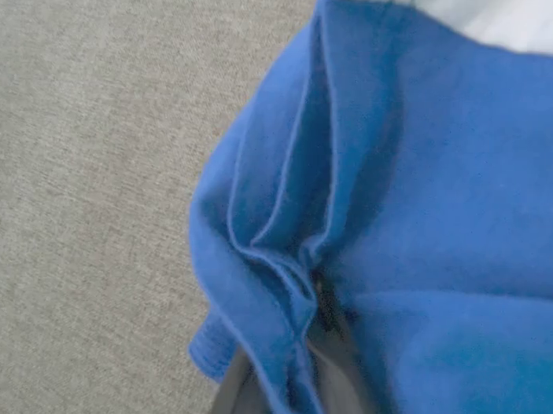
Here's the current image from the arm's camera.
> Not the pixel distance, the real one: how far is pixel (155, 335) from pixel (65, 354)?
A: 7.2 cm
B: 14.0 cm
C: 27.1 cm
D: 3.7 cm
D: 3.7 cm
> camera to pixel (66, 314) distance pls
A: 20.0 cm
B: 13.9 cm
B: 13.9 cm
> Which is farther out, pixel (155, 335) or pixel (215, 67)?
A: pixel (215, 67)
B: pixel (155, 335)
A: pixel (215, 67)
